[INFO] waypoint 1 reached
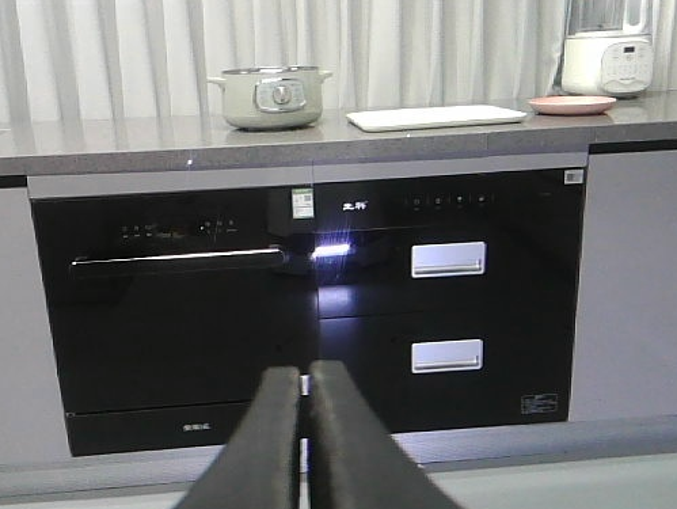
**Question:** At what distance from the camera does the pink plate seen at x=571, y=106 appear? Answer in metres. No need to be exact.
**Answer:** I'd say 1.6 m.

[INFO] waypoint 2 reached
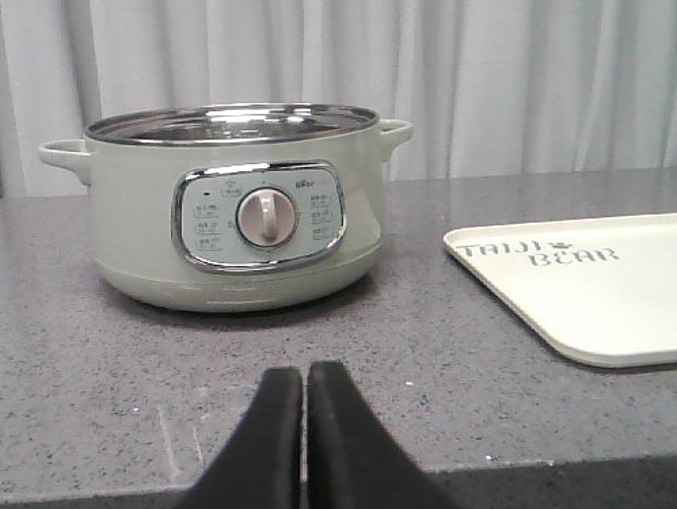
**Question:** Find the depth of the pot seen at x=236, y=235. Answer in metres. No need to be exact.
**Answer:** Around 0.4 m.

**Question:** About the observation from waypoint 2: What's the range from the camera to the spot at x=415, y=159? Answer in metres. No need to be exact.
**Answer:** 0.9 m or so.

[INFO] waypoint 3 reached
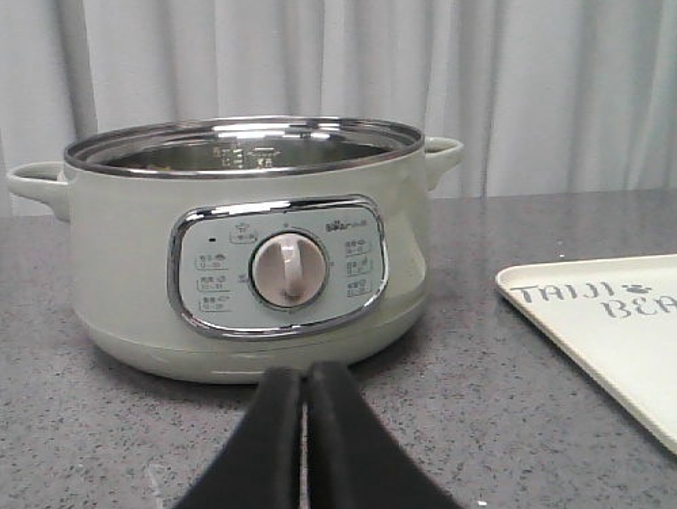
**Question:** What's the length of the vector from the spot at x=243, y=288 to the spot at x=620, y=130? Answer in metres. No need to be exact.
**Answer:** Best guess: 0.7 m.

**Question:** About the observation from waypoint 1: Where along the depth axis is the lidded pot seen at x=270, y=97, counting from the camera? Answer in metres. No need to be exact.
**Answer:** Looks like 1.5 m.

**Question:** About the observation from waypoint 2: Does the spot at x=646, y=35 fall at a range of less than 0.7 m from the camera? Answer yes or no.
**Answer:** No.

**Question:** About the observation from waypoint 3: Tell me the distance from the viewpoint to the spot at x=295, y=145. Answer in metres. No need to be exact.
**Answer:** Close to 0.6 m.

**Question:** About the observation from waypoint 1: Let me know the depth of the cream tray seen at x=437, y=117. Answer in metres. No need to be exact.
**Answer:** 1.6 m or so.

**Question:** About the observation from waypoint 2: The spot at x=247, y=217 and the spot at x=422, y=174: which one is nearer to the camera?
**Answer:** The spot at x=247, y=217.

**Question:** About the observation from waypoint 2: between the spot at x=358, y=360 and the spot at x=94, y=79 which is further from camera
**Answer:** That's the spot at x=94, y=79.

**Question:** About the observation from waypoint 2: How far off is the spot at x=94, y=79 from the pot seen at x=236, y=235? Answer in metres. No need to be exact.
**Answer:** It comes to 0.5 m.

